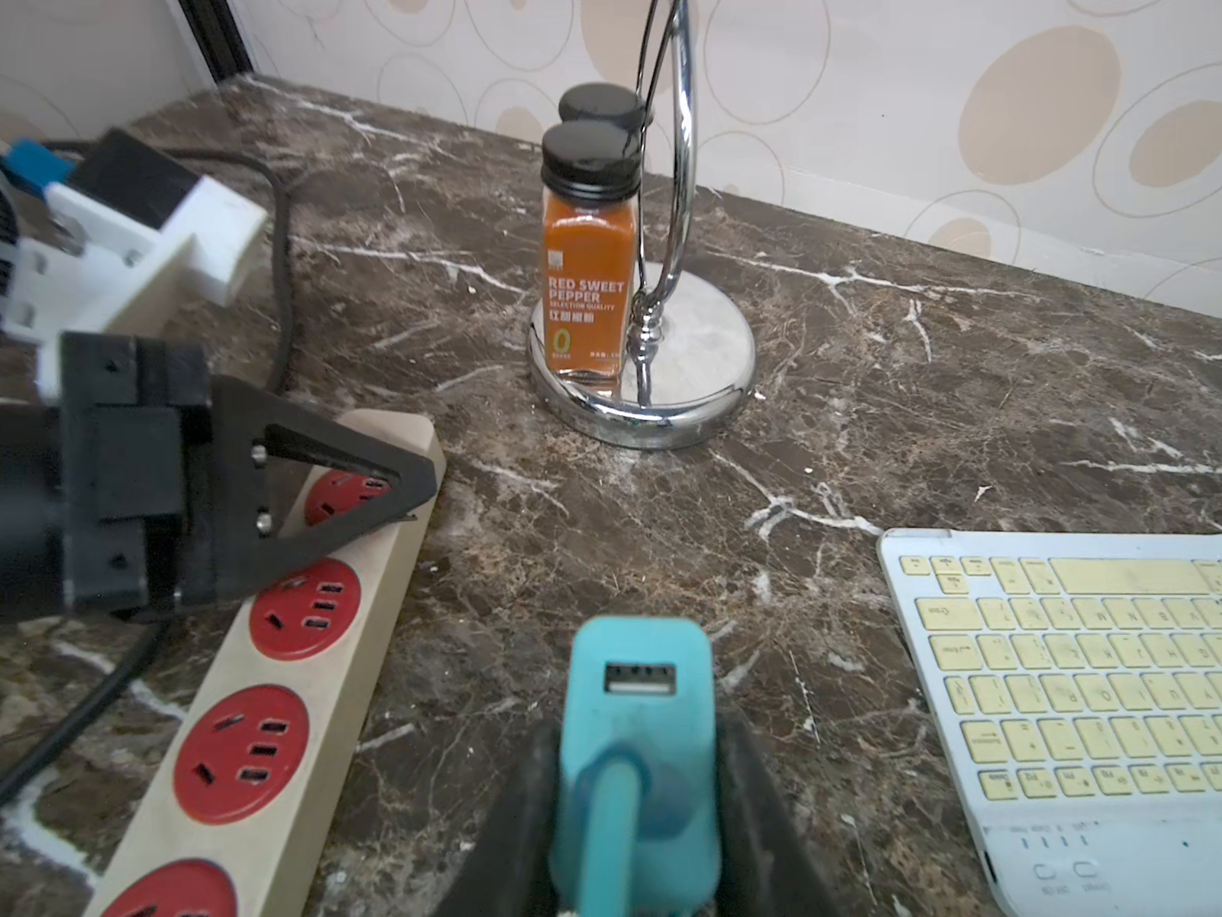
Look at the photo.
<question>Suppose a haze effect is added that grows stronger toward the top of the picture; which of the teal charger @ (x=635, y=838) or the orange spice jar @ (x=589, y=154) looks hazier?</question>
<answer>the orange spice jar</answer>
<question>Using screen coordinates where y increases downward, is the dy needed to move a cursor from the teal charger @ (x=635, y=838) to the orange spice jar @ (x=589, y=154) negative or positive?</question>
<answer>negative</answer>
